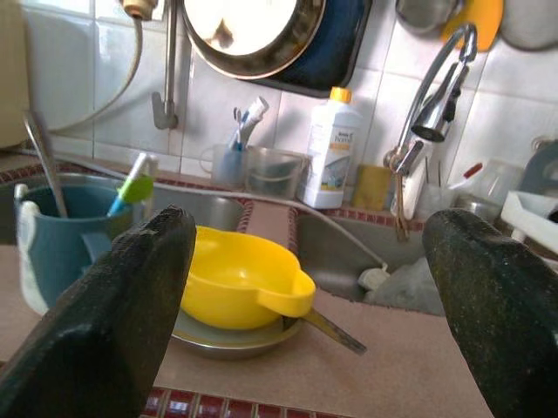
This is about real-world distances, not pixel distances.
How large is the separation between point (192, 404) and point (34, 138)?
0.811ft

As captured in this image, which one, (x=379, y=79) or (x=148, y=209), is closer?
(x=148, y=209)

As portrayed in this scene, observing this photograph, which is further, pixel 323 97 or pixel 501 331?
pixel 323 97

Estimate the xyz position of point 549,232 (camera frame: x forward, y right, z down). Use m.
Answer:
(0.562, 0.438, 0.045)

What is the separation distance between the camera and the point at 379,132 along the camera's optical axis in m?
0.731

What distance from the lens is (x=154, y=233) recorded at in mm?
76

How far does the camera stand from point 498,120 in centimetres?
71.4

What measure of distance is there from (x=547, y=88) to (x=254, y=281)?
73.1 cm

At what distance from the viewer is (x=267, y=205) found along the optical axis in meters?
0.653

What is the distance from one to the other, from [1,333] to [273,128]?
57.5cm

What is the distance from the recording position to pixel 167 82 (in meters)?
0.682

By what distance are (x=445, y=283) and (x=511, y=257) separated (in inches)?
0.86

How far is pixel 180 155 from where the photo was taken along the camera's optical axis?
757 millimetres

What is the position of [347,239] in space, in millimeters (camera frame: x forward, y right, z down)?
(701, 138, 70)

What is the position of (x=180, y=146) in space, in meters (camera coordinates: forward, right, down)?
(0.752, -0.211, -0.125)

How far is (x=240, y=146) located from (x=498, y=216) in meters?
0.530

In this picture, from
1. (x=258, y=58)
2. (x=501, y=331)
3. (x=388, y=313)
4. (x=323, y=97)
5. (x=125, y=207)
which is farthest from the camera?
(x=323, y=97)

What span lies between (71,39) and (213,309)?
0.699 metres

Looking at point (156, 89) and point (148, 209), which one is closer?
point (148, 209)

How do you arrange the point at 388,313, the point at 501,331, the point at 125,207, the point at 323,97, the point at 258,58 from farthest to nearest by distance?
the point at 323,97
the point at 258,58
the point at 388,313
the point at 125,207
the point at 501,331

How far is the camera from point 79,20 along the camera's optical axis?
687 millimetres

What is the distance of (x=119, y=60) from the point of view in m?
0.704

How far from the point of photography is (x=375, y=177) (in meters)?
0.726
